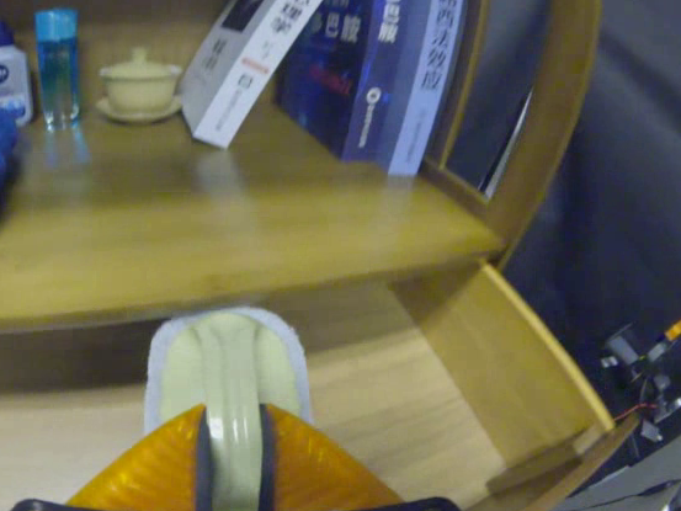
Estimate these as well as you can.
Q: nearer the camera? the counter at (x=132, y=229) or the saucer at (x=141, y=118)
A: counter
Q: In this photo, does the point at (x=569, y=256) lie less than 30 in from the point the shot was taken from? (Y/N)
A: N.
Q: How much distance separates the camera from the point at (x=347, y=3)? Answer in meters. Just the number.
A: 0.287
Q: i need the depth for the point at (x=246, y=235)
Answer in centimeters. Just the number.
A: 22.7
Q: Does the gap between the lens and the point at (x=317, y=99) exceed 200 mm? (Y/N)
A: Y.
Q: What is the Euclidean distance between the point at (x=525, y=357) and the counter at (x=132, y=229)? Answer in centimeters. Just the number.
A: 27.4
